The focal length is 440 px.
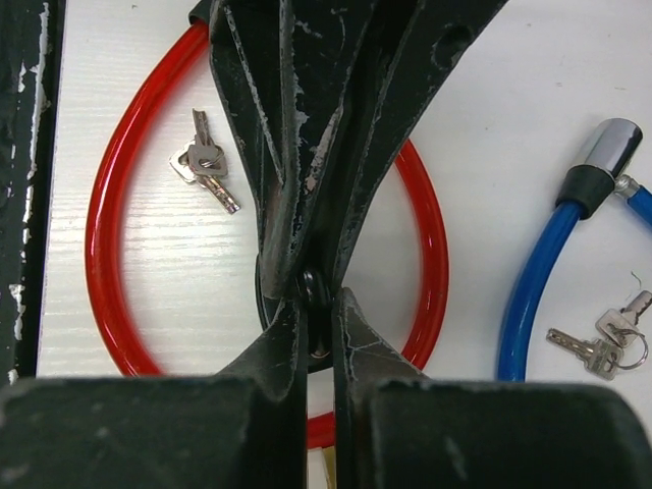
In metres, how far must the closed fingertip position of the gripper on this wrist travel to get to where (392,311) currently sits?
0.078

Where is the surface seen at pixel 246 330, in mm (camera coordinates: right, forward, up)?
(-37, 204, -40)

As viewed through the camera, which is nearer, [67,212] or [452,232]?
[67,212]

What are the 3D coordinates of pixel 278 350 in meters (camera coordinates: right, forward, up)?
(-0.010, 0.089, -0.022)

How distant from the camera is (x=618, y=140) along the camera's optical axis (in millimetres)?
238

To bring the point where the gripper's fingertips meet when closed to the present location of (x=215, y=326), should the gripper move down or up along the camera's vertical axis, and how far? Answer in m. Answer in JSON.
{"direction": "down", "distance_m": 0.020}

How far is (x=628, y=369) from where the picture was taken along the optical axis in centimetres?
22.0

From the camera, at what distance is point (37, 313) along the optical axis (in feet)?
0.628

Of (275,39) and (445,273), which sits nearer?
(275,39)

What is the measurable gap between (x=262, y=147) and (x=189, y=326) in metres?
0.105

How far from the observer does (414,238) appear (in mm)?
228

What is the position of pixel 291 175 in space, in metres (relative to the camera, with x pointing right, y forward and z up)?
(-0.008, 0.101, 0.016)

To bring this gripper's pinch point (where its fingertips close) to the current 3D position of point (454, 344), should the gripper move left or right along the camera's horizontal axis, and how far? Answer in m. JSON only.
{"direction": "right", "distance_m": 0.065}

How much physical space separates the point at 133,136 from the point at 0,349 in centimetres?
11.0

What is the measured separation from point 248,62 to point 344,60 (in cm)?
3.5

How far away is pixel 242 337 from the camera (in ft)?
0.667

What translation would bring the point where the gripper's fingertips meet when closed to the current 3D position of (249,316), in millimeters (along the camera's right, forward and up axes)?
(-35, 57, -16)

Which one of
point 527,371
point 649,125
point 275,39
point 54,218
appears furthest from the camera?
point 649,125

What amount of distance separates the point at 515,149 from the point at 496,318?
3.89 inches

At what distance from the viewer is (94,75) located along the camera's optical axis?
0.221 meters

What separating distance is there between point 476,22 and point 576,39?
0.248 m

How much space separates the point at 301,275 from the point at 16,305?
144mm

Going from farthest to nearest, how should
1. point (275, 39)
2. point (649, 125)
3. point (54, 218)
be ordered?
point (649, 125)
point (54, 218)
point (275, 39)

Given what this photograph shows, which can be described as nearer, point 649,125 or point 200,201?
point 200,201

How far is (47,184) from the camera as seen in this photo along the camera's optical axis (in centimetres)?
20.5

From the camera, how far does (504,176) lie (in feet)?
0.809

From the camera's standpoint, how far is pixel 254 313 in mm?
207
